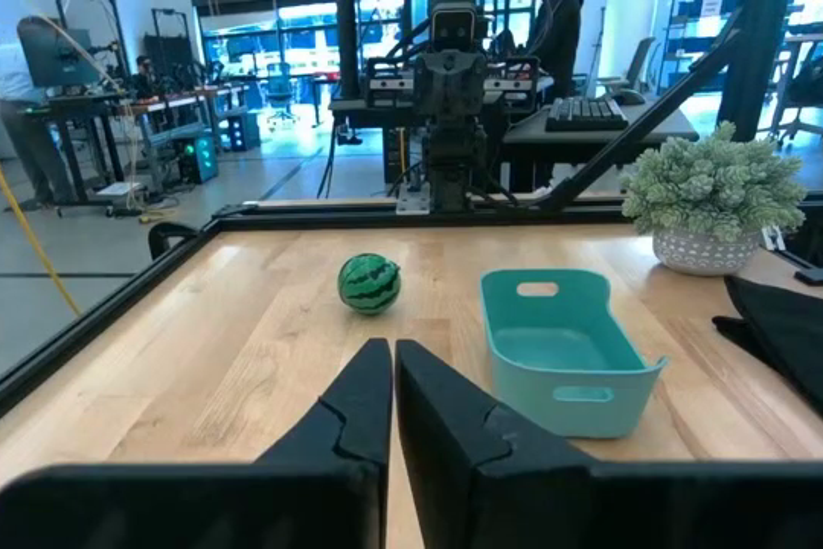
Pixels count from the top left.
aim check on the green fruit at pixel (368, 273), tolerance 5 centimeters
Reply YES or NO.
NO
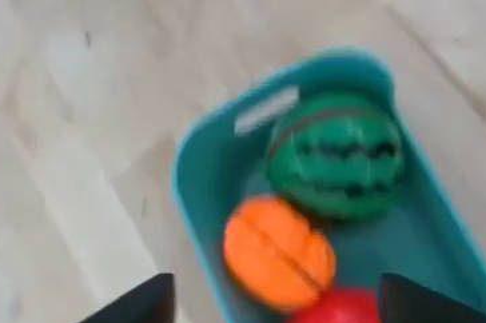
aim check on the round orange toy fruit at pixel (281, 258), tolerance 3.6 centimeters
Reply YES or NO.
YES
